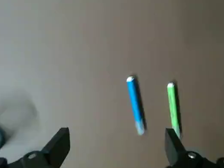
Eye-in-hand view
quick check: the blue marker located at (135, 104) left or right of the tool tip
Looks like right.
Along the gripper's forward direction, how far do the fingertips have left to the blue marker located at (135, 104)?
20.7 centimetres from the fingertips.
